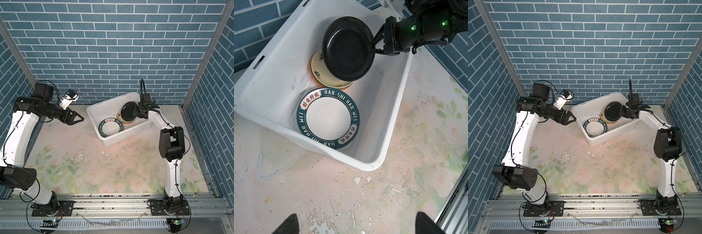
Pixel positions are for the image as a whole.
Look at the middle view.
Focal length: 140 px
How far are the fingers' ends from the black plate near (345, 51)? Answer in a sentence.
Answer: From the end effector fingertips to the black plate near (345, 51) it is 16.4 inches.
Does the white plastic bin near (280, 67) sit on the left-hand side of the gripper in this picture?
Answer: Yes.
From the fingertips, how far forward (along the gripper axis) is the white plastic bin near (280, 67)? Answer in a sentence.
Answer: The remaining forward travel before the fingers are even with the white plastic bin near (280, 67) is 12.4 inches.
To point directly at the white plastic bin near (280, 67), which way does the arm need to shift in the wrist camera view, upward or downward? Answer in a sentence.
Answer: To face the white plastic bin near (280, 67) head-on, the arm should shift in its camera frame up.
